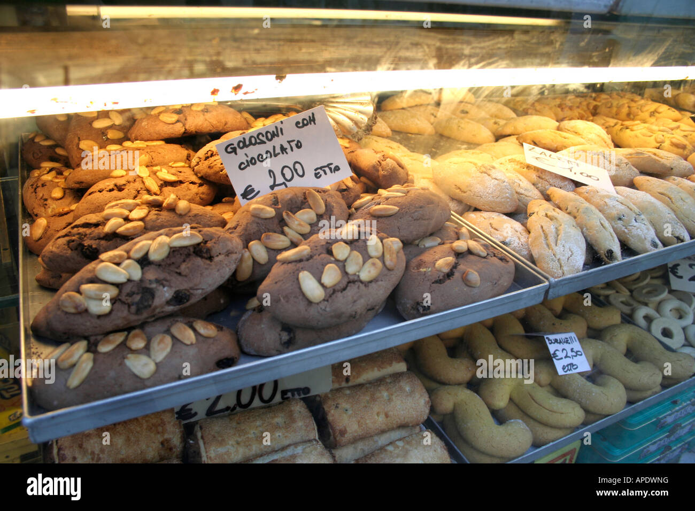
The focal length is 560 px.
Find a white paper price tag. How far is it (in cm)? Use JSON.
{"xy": [259, 395], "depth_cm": 45.9}
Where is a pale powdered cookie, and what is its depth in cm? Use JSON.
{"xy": [623, 219], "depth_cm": 51.8}
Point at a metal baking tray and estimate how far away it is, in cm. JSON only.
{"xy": [249, 367], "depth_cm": 34.4}
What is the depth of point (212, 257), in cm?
35.7
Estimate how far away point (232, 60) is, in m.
0.411
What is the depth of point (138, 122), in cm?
51.3
